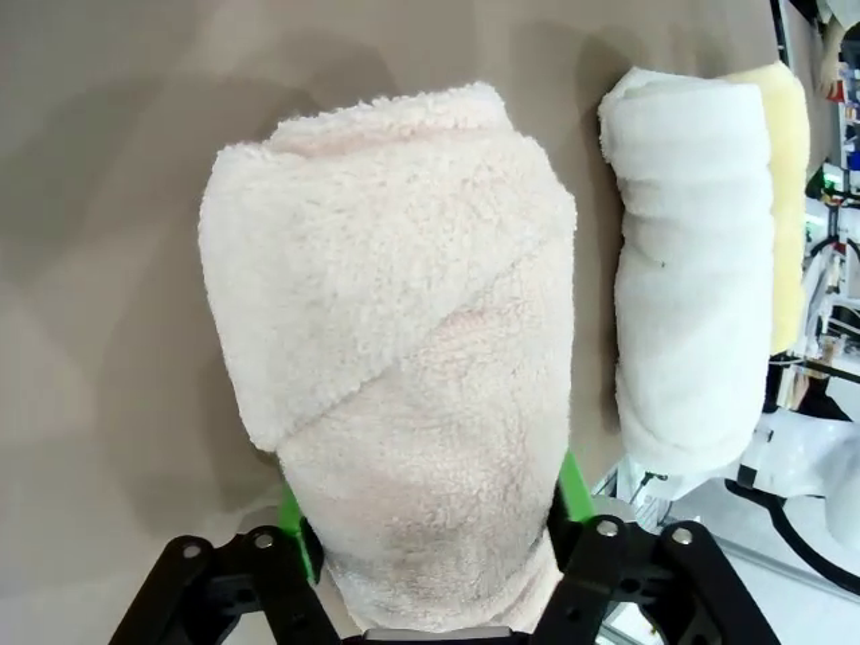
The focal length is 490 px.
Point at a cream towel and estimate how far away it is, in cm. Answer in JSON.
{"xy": [386, 245], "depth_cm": 7.7}
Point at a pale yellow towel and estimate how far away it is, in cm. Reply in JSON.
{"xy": [781, 88], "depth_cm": 23.6}
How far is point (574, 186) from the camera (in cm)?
20.5
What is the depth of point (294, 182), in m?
0.074
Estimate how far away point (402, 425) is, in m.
0.089
